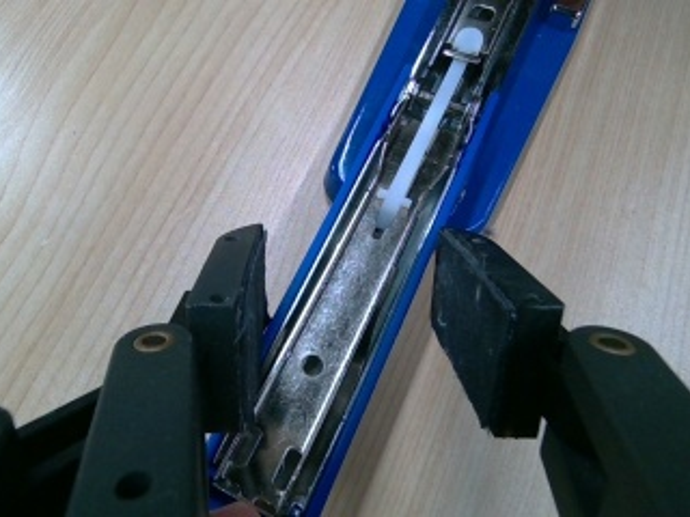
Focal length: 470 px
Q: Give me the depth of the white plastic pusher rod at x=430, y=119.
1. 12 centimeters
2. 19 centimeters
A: 1.
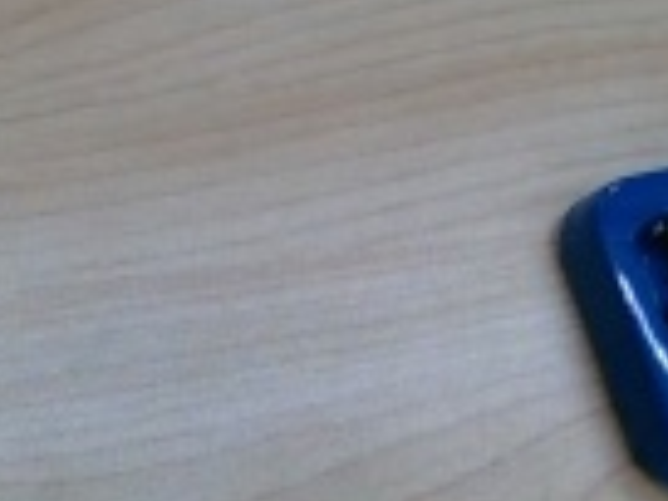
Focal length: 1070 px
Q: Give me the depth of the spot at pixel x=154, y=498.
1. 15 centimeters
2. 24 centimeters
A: 1.
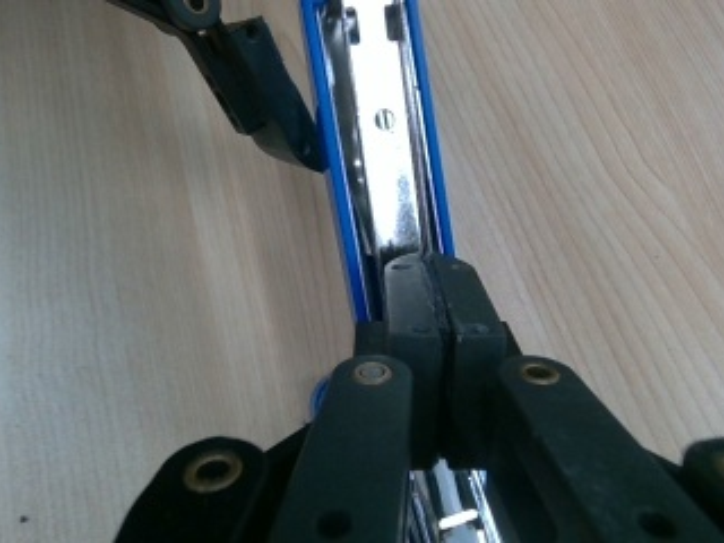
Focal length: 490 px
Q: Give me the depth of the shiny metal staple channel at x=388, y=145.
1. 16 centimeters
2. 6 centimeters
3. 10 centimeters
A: 3.
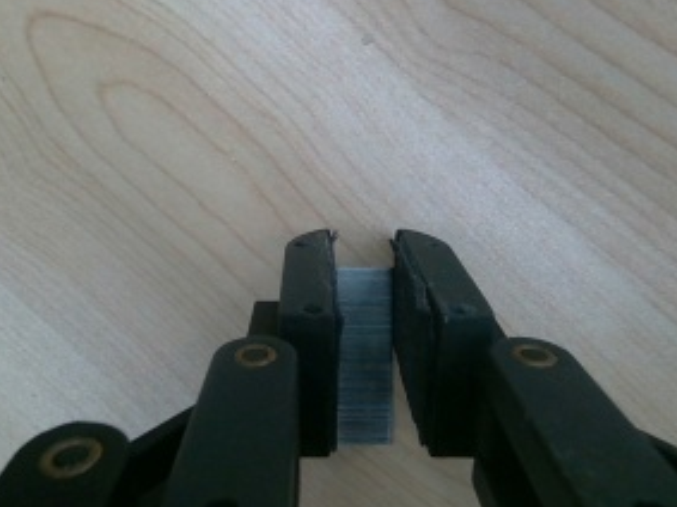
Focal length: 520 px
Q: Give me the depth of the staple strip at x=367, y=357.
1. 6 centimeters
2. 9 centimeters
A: 2.
